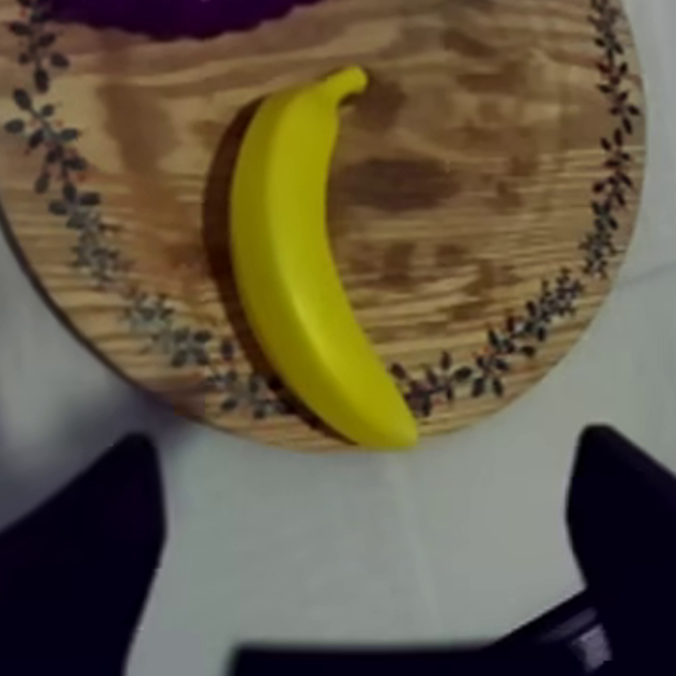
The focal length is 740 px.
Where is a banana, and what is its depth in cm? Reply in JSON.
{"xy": [297, 272], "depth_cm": 26.0}
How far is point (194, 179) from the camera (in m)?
0.288
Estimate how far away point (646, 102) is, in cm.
39.4
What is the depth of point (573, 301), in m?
0.352
